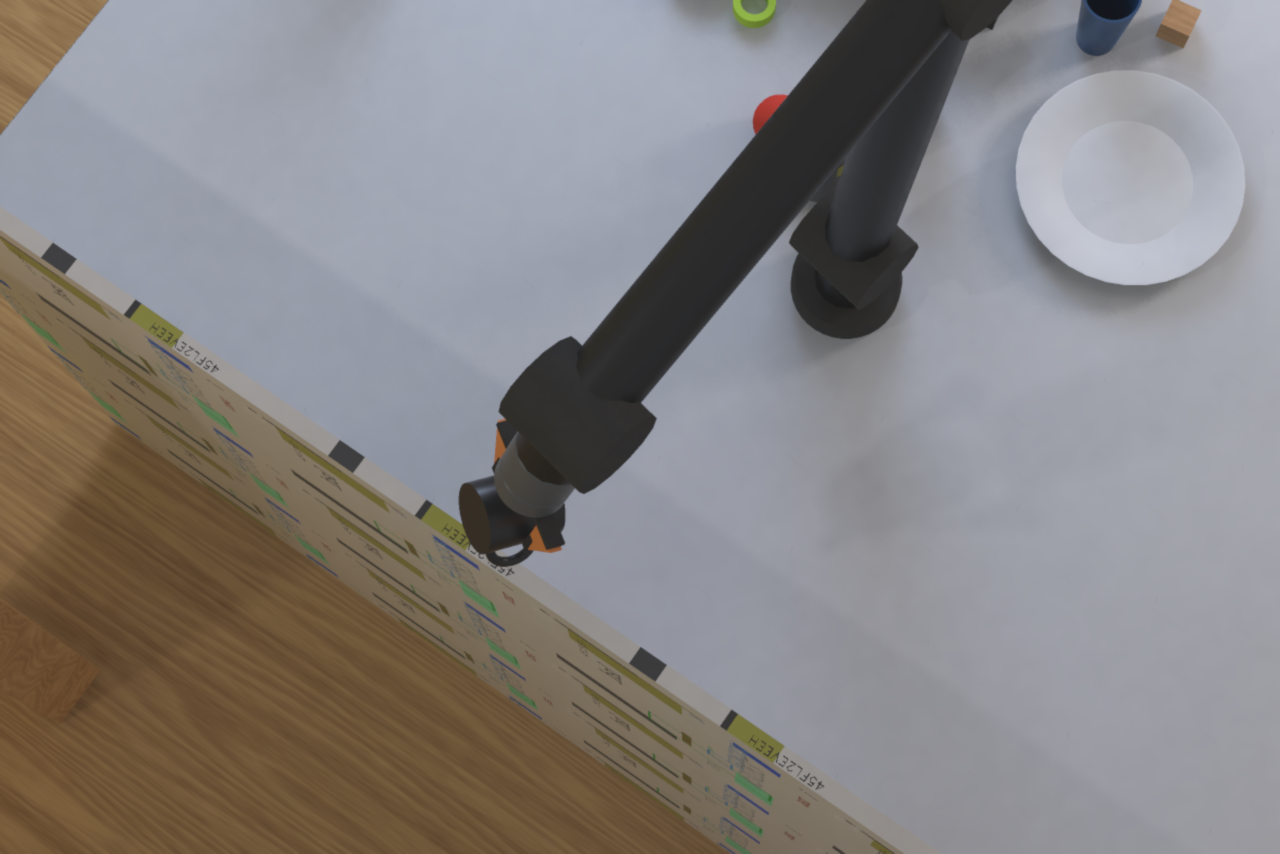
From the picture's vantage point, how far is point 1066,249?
2.734 metres

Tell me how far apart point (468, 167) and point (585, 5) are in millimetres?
236

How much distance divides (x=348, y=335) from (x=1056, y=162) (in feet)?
2.668

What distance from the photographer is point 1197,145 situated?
2.770 metres

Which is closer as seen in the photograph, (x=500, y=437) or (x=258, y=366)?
(x=500, y=437)

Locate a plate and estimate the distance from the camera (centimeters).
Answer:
(1130, 177), 276.8 centimeters

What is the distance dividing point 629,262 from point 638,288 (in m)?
0.674

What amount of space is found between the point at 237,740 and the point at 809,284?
1310mm

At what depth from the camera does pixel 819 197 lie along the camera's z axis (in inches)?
108.28

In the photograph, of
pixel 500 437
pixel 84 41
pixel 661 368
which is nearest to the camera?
pixel 661 368

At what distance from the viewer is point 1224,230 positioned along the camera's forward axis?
2.733 metres

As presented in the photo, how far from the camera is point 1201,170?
2765 mm

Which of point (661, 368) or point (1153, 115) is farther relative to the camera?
point (1153, 115)

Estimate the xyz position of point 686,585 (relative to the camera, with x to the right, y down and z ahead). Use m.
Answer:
(0.050, 0.171, 2.664)

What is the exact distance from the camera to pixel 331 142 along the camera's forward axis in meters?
2.801

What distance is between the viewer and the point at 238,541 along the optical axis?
365.5 centimetres

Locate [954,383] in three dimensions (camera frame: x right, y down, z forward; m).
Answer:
(0.345, -0.048, 2.716)

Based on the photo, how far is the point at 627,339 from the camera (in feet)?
6.830
